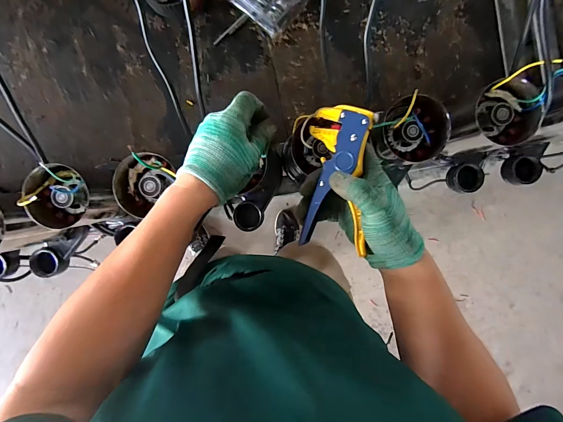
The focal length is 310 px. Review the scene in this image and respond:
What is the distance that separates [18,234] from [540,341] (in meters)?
1.921

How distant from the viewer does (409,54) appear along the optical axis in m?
0.581

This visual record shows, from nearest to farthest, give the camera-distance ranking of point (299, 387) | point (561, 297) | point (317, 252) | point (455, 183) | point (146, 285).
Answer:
1. point (299, 387)
2. point (146, 285)
3. point (455, 183)
4. point (317, 252)
5. point (561, 297)

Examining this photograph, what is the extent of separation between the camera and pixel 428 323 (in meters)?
0.345

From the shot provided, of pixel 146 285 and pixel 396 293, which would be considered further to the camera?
pixel 396 293

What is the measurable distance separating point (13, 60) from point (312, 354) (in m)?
0.764

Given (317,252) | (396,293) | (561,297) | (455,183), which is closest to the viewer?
(396,293)

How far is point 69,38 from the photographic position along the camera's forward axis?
582 millimetres

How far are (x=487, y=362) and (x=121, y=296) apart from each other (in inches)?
15.65

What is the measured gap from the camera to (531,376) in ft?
4.589

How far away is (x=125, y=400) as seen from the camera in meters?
0.249

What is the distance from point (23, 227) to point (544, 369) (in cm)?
197.8

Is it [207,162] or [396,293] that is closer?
[207,162]

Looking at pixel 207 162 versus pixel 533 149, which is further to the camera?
pixel 533 149

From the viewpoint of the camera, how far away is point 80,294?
0.292 metres

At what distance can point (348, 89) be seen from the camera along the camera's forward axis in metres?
0.577

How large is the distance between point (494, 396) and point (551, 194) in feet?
4.827

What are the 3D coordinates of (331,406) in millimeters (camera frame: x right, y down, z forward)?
(35, 136, 213)

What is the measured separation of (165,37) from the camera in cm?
58.5

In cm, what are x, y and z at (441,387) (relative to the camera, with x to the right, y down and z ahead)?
(18.3, 20.1, 34.8)

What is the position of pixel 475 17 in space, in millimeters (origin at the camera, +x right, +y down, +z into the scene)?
(373, -373, 587)

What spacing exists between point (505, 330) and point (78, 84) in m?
1.799

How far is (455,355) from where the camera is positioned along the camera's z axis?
33.7cm
